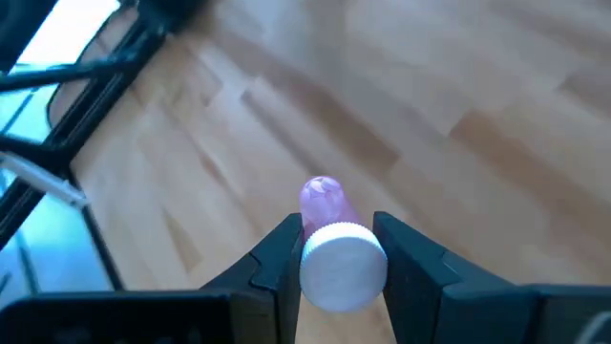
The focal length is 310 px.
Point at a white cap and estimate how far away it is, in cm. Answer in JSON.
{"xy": [345, 264], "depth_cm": 8.5}
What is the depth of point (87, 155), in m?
0.564
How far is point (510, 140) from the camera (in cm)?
29.5
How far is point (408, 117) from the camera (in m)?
0.340
